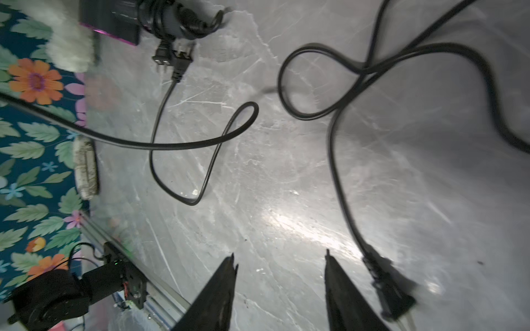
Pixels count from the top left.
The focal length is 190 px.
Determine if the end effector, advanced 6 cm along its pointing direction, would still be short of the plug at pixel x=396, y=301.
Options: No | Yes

No

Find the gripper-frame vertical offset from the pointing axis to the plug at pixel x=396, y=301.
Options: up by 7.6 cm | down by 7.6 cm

down by 7.6 cm

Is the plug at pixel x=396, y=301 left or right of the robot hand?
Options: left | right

right

